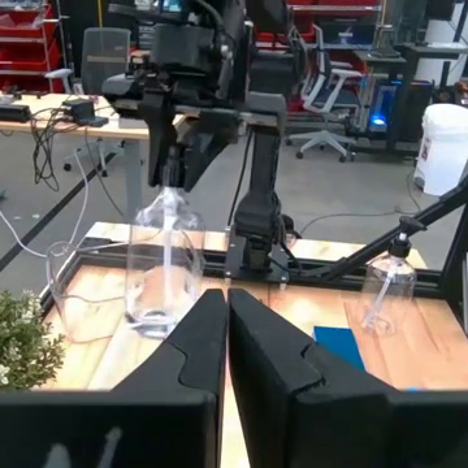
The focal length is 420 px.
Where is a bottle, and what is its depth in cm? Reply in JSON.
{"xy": [389, 284], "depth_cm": 68.4}
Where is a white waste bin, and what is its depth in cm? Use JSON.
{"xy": [453, 124], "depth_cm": 295.9}
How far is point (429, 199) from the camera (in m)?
3.140
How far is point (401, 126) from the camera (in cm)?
368.6
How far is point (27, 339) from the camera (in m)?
0.468
